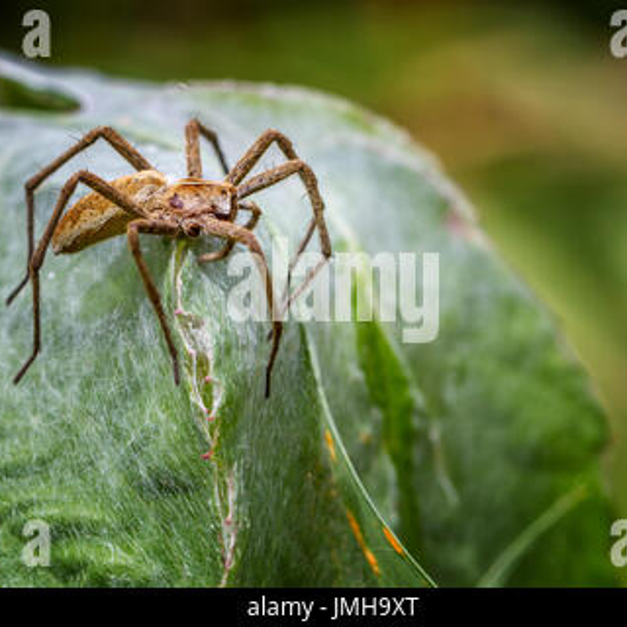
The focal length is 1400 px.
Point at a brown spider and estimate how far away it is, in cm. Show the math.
Position in the image: (167, 218)
Edges: (30, 234), (320, 198)
Size in the image = √((320 − 30)² + (234 − 198)²) = 292 px
Actual size ≈ 3.3 cm
Distance from the camera = focal length × actual size ÷ size in the image = 1400 × 3.3 ÷ 292 = 15.8 cm
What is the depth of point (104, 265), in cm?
15.5
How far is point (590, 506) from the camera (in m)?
0.172
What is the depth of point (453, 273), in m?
0.181
